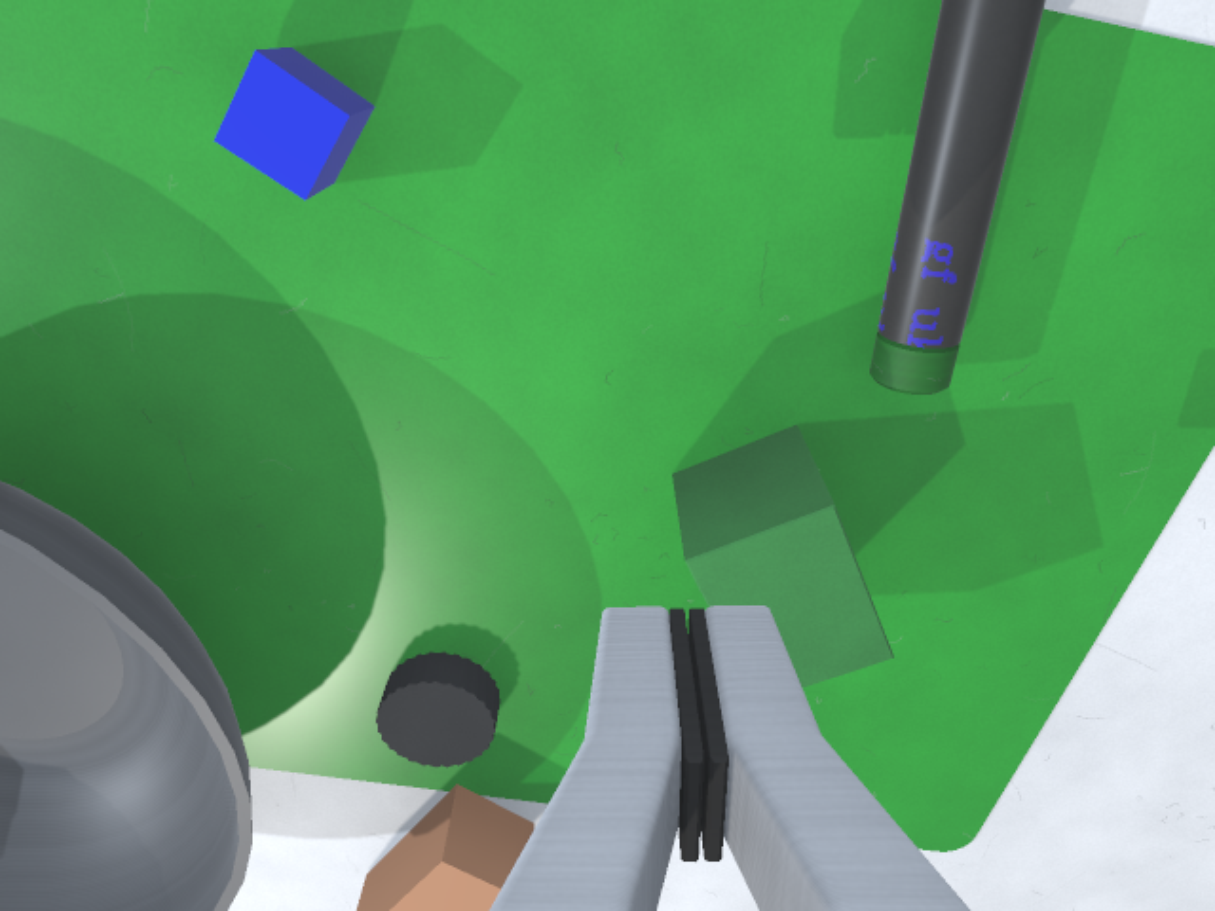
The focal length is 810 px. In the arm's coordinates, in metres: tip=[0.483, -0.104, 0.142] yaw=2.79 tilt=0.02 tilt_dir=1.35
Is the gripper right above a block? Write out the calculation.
Block: at (781, 553)
Going straight down, the gripper lands at: (657, 433)
Offset right in the image ≈ 0.022 m
Offset up in the image ≈ -0.009 m
Image right, in the arm's axes = (cos(yaw), sin(yaw)) = (cos(2.79), sin(2.79)) = (-0.939, 0.344)
Image up, in the arm's axes = (-sin(yaw), cos(yaw)) = (-0.344, -0.939)
Move = offset right × image right + offset up × image up = 0.022 × (-0.939, 0.344) + (-0.009) × (-0.344, -0.939) = (-0.018, 0.016) m
New position = tip + move = (0.483, -0.104) + (-0.018, 0.016) = (0.465, -0.088) m
Distance to move = √((-0.018)² + 0.016²) = 0.024 m
Lined up (within 0.02 m)? 0.024 ≥ 0.02, so no
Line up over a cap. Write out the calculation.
Cap: at (439, 710)
Going straight down, the gripper lands at: (657, 433)
Offset right in the image ≈ -0.058 m
Offset up in the image ≈ -0.074 m
Image right, in the arm's axes = (cos(yaw), sin(yaw)) = (cos(2.79), sin(2.79)) = (-0.939, 0.344)
Image up, in the arm's axes = (-sin(yaw), cos(yaw)) = (-0.344, -0.939)
Move = offset right × image right + offset up × image up = -0.058 × (-0.939, 0.344) + (-0.074) × (-0.344, -0.939) = (0.080, 0.050) m
New position = tip + move = (0.483, -0.104) + (0.080, 0.050) = (0.563, -0.054) m
Distance to move = √(0.080² + 0.050²) = 0.094 m
Lined up before the move (within 0.02 m)? 0.094 ≥ 0.02, so no
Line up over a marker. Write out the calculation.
Marker: at (952, 186)
Going straight down, the gripper lands at: (657, 433)
Offset right in the image ≈ 0.051 m
Offset up in the image ≈ 0.057 m
Image right, in the arm's axes = (cos(yaw), sin(yaw)) = (cos(2.79), sin(2.79)) = (-0.939, 0.344)
Image up, in the arm's axes = (-sin(yaw), cos(yaw)) = (-0.344, -0.939)
Move = offset right × image right + offset up × image up = 0.051 × (-0.939, 0.344) + 0.057 × (-0.344, -0.939) = (-0.067, -0.036) m
New position = tip + move = (0.483, -0.104) + (-0.067, -0.036) = (0.416, -0.140) m
Distance to move = √((-0.067)² + (-0.036)²) = 0.076 m
Lined up before the move (within 0.02 m)? 0.076 ≥ 0.02, so no
